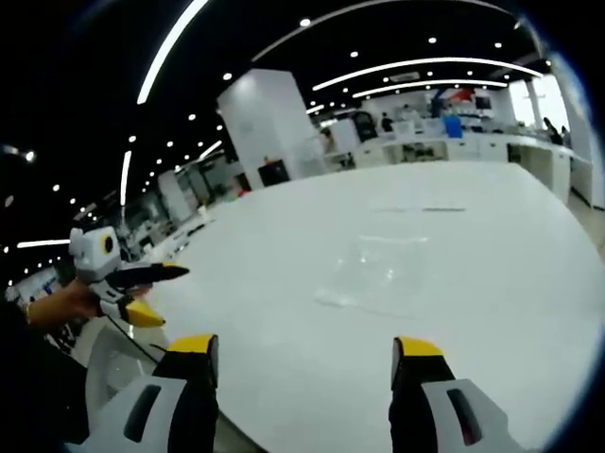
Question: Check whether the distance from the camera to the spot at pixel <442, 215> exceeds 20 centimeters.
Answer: yes

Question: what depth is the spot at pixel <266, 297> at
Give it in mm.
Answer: Roughly 375 millimeters from the viewpoint.

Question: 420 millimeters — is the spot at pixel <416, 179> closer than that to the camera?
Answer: no

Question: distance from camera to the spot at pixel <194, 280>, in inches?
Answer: Looks like 22.2 inches.

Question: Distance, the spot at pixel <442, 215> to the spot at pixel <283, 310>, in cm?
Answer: About 40.4 centimeters, straight-line.

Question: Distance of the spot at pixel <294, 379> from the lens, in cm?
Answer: Its depth is about 20.3 centimeters.

